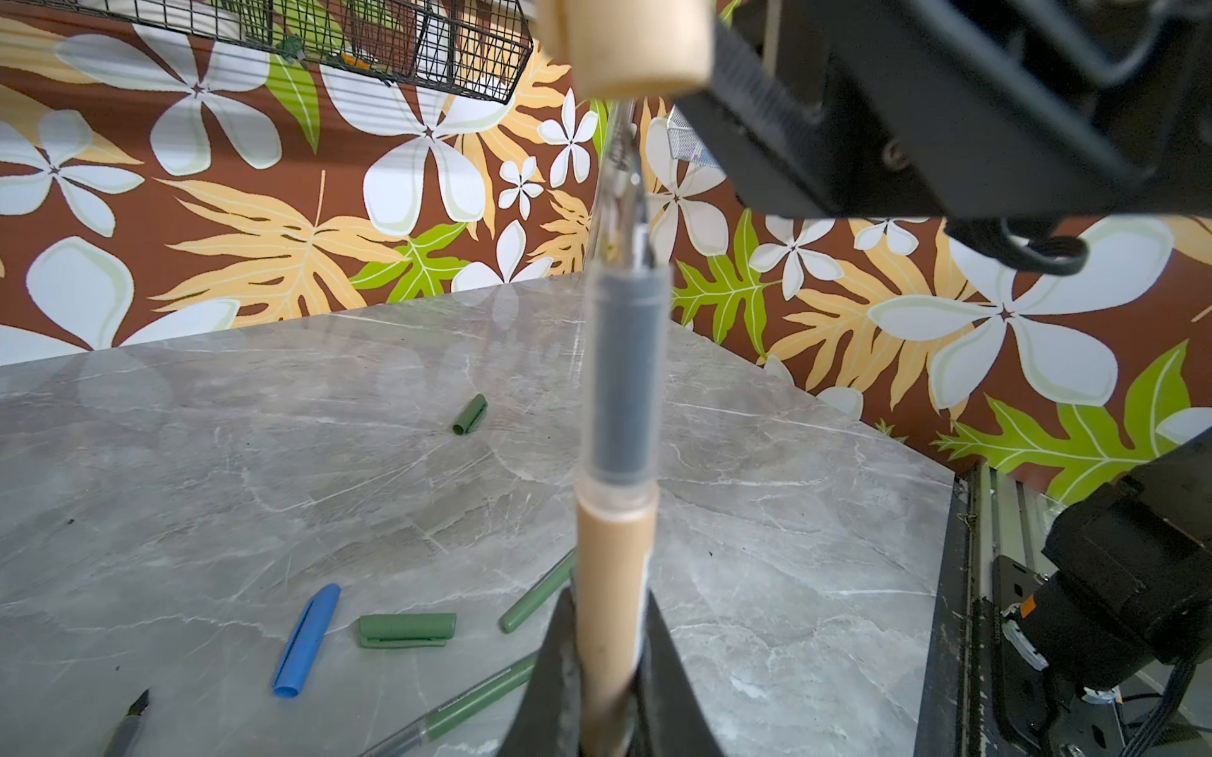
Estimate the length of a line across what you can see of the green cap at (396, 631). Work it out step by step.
Actual size ≈ 5.7 cm
Opposite edges: (358, 632), (455, 630)
Size in the image = sqrt((455 - 358)^2 + (632 - 630)^2) = 97 px
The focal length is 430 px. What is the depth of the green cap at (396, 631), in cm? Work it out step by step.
Distance from the camera = focal length * actual size / size in the image = 430 * 5.7 / 97 = 25.3 cm
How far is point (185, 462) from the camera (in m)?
0.337
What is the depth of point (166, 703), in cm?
22.0
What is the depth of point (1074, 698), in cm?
31.1
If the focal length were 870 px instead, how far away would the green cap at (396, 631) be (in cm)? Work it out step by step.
Distance from the camera = focal length * actual size / size in the image = 870 * 5.7 / 97 = 51.1 cm
